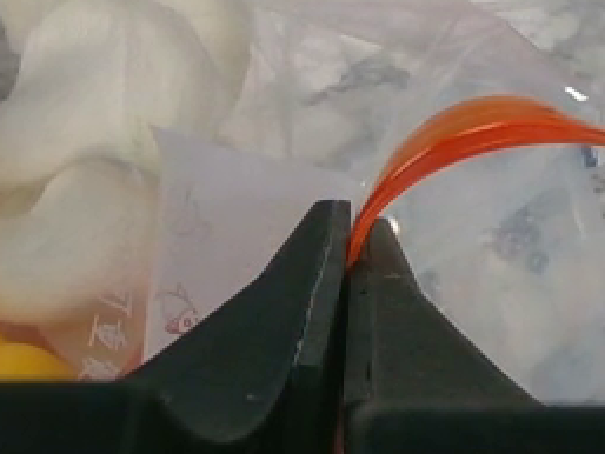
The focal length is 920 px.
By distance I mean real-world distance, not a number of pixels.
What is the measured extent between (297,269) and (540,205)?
33.2 centimetres

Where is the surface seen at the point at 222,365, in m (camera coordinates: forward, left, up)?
(0.086, 0.007, -0.012)

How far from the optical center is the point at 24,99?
0.806 feet

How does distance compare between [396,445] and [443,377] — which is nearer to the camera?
[396,445]

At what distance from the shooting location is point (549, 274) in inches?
17.39

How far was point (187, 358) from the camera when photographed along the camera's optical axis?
0.088 metres

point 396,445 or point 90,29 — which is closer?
point 396,445

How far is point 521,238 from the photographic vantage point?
0.431 meters

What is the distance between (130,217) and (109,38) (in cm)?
4.8

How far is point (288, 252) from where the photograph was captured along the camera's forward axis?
122 millimetres

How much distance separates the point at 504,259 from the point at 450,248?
36mm

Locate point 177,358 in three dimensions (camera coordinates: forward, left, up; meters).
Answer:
(0.088, 0.011, -0.012)

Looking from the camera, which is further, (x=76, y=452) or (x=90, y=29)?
(x=90, y=29)

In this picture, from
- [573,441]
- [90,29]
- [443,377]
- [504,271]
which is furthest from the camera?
[504,271]

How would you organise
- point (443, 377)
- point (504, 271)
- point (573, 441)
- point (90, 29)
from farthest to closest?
point (504, 271), point (90, 29), point (443, 377), point (573, 441)

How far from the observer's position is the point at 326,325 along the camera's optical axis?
97 mm

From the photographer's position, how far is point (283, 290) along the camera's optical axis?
0.350ft

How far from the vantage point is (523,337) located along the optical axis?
17.20 inches

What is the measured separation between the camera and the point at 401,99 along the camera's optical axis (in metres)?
0.395

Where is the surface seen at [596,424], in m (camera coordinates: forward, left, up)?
(0.032, -0.010, -0.007)

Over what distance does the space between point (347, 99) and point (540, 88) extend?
10.9cm

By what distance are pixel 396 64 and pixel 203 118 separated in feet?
0.501
